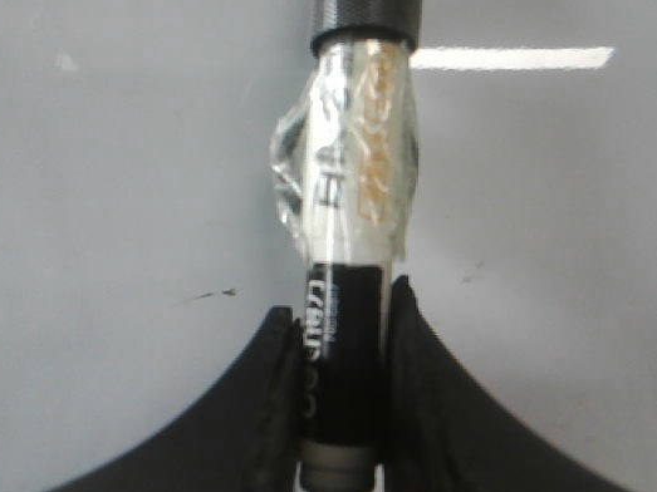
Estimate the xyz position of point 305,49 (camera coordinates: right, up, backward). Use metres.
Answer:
(-0.005, 0.045, -0.138)

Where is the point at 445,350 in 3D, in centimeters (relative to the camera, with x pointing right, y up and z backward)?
(1.9, -1.7, -10.2)

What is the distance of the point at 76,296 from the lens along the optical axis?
0.500 ft

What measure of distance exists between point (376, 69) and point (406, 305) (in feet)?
0.138

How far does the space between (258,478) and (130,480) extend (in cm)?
1.3

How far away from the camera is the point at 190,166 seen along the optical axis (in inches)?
5.69

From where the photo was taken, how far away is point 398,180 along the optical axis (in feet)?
0.351

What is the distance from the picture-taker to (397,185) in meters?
0.107

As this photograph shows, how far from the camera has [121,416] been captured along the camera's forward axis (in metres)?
0.158

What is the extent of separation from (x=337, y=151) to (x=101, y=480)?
0.201ft

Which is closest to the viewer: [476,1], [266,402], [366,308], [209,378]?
[266,402]

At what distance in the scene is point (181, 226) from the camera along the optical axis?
14.8cm

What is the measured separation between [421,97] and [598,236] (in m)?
0.054

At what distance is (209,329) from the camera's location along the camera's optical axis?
15.3cm

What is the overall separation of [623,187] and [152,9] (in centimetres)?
11.5

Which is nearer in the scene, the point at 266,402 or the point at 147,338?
the point at 266,402

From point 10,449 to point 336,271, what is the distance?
0.109m

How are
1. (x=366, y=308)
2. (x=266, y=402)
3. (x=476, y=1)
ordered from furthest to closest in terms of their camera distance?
(x=476, y=1)
(x=366, y=308)
(x=266, y=402)

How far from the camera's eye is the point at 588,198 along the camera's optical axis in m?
0.143

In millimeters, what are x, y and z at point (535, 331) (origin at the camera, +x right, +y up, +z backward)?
(50, -21, -150)

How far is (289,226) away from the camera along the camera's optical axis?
11.4 centimetres
